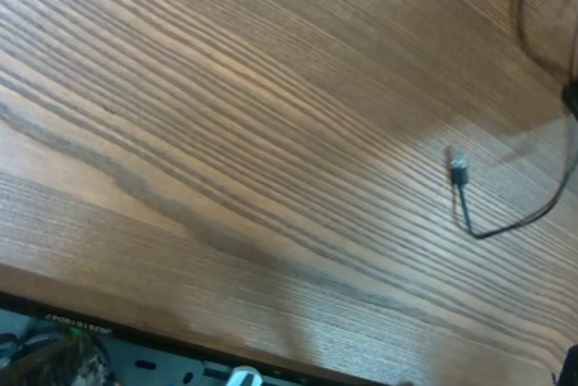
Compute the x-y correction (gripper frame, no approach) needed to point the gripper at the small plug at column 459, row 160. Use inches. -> right: 4.4 in; down: 3.7 in
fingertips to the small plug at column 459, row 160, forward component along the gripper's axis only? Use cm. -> roughly 33.3 cm
